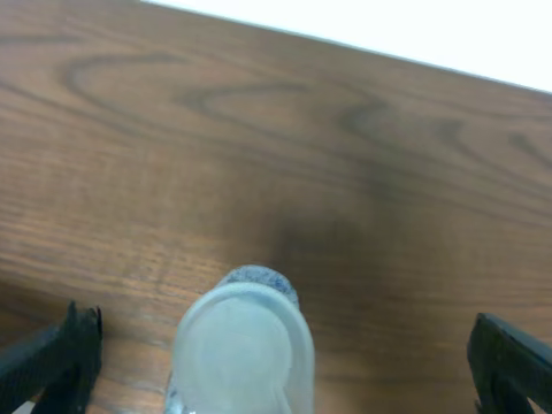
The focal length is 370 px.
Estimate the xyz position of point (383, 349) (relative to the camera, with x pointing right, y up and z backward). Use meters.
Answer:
(0.074, -0.097, -0.254)

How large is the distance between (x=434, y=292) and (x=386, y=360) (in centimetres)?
6.3

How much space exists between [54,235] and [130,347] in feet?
0.311

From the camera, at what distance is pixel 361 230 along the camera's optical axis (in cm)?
28.8

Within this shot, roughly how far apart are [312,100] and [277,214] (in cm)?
11.5

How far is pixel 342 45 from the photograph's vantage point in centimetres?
36.1

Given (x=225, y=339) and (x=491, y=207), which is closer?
(x=225, y=339)

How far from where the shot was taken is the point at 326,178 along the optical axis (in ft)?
0.989

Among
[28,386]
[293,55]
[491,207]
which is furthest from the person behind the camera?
[293,55]

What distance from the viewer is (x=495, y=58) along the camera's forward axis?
34.4cm

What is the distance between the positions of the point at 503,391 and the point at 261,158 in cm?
24.3

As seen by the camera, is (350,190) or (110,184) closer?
(110,184)

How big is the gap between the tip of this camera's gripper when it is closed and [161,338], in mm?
171

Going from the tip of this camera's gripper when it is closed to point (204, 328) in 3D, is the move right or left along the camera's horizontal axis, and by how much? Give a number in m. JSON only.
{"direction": "left", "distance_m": 0.020}

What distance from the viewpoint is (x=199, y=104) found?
12.39 inches

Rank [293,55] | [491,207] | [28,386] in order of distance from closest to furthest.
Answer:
1. [28,386]
2. [491,207]
3. [293,55]

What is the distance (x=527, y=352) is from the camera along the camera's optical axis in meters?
0.073

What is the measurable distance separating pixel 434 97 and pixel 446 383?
9.79 inches

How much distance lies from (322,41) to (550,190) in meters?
0.249

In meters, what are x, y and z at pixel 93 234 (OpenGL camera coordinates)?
(-0.127, -0.019, -0.262)

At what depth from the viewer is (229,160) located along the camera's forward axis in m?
0.298

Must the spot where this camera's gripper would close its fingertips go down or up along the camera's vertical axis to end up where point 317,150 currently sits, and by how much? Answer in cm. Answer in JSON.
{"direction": "up", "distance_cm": 8.2}

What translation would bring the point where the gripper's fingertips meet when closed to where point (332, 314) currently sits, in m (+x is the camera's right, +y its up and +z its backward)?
(0.038, -0.040, -0.165)

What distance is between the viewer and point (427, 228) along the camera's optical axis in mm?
295

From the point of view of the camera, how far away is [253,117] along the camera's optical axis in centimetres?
31.6

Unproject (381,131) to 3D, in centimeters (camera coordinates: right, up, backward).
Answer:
(9.3, 6.7, -32.7)

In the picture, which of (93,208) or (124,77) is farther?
(124,77)
